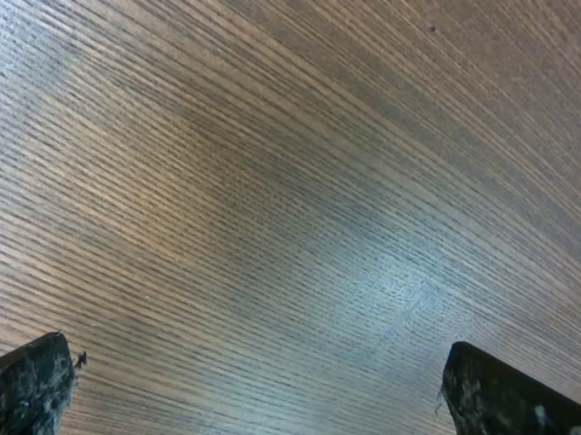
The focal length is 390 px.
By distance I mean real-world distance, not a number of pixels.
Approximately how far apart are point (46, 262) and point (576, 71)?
0.217 m

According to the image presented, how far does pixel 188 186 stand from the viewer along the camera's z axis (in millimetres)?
131

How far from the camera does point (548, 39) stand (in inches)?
6.30

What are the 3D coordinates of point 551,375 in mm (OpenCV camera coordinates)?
(151, 92, 236)

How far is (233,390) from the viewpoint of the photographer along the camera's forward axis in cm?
16.5

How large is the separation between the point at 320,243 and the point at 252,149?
0.153 feet

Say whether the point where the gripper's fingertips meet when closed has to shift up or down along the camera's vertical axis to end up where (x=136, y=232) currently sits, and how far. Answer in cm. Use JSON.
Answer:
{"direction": "up", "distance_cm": 2.9}

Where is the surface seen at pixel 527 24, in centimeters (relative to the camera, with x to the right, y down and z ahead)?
(8.9, -7.3, 15.4)

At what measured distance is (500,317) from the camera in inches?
8.05

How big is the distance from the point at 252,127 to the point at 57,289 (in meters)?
0.085

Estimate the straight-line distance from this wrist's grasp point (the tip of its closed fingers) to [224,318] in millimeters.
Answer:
60

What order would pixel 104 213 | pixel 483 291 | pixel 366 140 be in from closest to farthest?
1. pixel 104 213
2. pixel 366 140
3. pixel 483 291

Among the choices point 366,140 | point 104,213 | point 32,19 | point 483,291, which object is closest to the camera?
point 32,19

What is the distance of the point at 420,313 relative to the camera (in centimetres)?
18.5

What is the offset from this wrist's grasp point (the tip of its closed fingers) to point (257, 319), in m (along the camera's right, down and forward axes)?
(-0.006, 0.007, 0.062)

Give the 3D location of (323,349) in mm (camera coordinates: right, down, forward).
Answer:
(14, 58, 174)

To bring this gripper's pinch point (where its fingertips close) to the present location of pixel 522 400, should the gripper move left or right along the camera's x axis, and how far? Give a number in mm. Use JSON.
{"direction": "right", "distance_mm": 48}

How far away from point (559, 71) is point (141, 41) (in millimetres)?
163

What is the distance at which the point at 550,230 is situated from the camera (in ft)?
0.641

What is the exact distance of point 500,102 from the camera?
0.161 metres

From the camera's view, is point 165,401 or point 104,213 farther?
point 165,401

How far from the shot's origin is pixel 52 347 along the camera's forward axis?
0.274ft

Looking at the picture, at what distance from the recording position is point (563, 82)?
169 mm

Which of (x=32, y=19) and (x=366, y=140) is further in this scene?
(x=366, y=140)

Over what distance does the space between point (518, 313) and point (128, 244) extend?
19.3 centimetres

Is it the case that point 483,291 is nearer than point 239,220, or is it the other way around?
point 239,220
